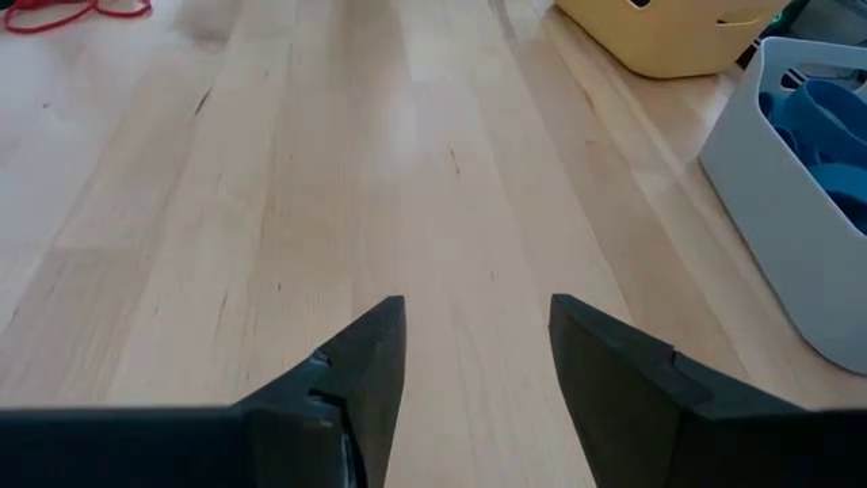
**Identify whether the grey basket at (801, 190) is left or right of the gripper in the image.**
Pretty sure it's right.

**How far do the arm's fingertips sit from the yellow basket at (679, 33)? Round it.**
14 inches in a straight line.

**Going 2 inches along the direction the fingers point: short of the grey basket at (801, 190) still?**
yes

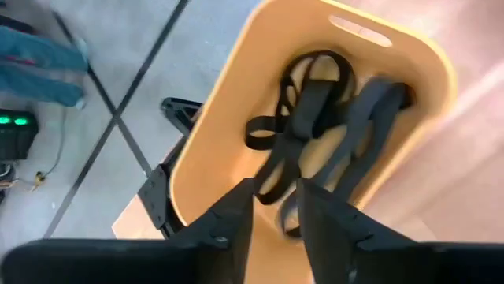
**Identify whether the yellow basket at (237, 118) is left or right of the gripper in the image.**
Pretty sure it's left.

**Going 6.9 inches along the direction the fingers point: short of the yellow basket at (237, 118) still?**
no

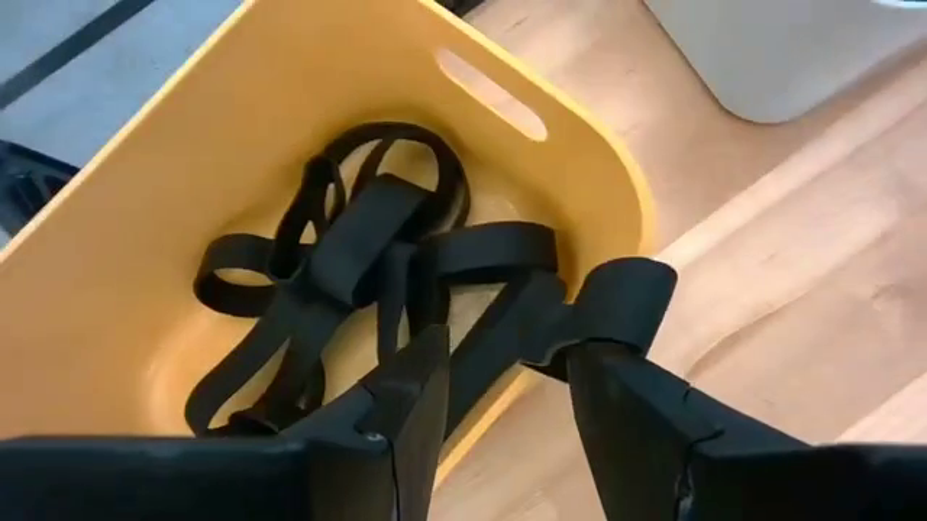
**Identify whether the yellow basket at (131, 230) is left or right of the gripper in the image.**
Pretty sure it's left.

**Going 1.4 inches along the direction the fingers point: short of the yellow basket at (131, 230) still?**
yes

